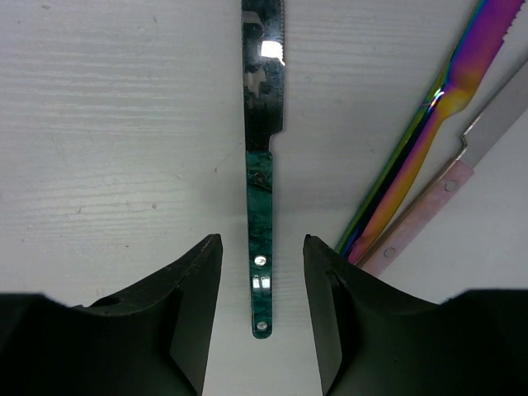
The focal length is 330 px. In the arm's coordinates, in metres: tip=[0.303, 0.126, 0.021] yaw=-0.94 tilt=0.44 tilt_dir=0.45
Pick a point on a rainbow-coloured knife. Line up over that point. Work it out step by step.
Rainbow-coloured knife: pixel (455, 86)
Spot straight below the gripper: (259, 226)
Offset right in the image ≈ 0.089 m
Offset up in the image ≈ 0.065 m
Image right, in the arm's axes = (cos(yaw), sin(yaw)) = (cos(-0.94), sin(-0.94)) = (0.590, -0.808)
Image up, in the arm's axes = (-sin(yaw), cos(yaw)) = (0.808, 0.590)
Move = offset right · image right + offset up · image up = 0.089 · (0.590, -0.808) + 0.065 · (0.808, 0.590) = (0.105, -0.034) m
Target = tip + move = (0.303, 0.126) + (0.105, -0.034) = (0.408, 0.092) m
Length of the move = √(0.105² + (-0.034)²) = 0.110 m
Lined up already (within 0.02 m)? 0.110 ≥ 0.02, so no
